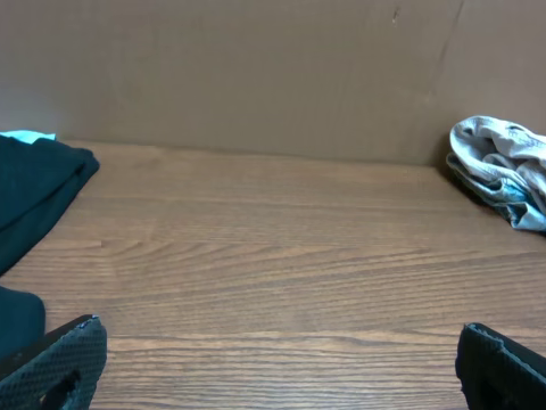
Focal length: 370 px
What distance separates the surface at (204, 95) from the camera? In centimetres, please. 55.6
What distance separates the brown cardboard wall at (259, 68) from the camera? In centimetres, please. 54.2
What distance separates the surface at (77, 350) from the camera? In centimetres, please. 8.4
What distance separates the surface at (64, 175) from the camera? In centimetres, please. 44.5
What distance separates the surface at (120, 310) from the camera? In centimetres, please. 30.7
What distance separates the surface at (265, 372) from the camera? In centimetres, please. 27.4
